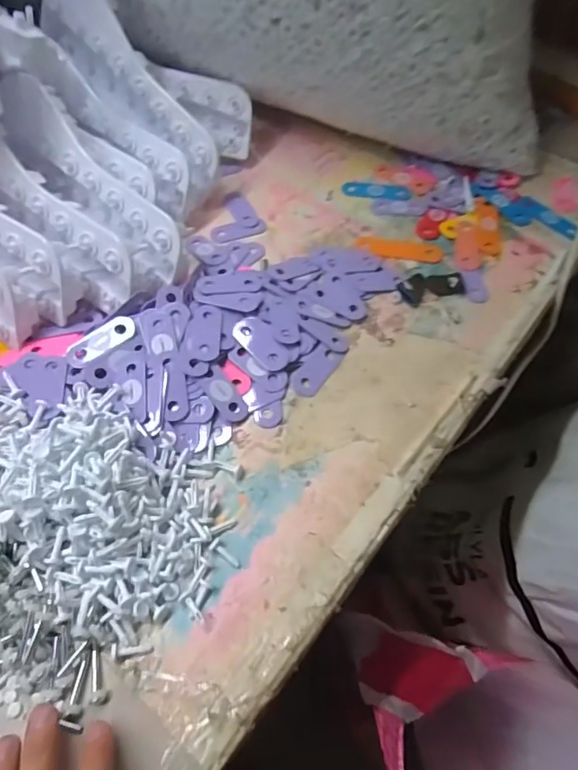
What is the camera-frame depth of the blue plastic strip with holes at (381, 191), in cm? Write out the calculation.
Edge pixels: (341, 188), (411, 194)
Real size across the line of sight ~ 7.8 cm
Size in pixels = sqrt((411 - 341)**2 + (194 - 188)**2) = 70 px
Focal length ~ 480 px
Depth = focal length * real size / size in pixels = 480 * 7.8 / 70 = 53.5 cm
